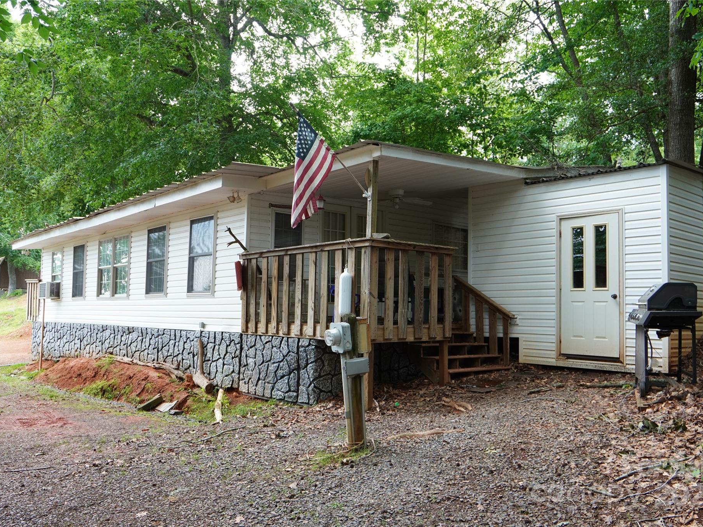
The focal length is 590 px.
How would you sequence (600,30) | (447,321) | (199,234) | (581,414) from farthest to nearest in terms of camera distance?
(600,30)
(199,234)
(447,321)
(581,414)

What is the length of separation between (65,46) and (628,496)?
15.9 m

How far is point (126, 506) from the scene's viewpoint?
4.32 m

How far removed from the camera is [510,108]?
62.6ft

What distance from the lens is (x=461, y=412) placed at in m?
6.73

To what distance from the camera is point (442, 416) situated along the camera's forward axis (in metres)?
6.61

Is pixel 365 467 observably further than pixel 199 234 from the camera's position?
No

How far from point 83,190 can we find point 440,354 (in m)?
14.7

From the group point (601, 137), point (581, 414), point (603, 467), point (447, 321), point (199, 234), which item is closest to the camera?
point (603, 467)

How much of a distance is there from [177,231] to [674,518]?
991cm

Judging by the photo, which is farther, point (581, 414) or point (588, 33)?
point (588, 33)

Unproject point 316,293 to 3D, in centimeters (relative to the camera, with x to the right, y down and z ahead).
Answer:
(-48, 41, 800)

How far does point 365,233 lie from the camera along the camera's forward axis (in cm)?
1093

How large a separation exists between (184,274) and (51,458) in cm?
555

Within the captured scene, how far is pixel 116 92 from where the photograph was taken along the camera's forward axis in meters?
16.2

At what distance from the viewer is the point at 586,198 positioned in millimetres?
8448

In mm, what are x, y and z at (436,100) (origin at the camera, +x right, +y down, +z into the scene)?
(2407, -4638, 16709)

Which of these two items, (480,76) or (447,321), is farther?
(480,76)

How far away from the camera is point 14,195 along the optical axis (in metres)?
17.9

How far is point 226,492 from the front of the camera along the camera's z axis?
4.53 m

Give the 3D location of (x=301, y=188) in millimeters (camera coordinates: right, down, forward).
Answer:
(-591, -881, 6959)

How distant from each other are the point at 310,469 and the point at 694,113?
39.9 feet

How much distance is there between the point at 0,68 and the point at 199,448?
14121 mm
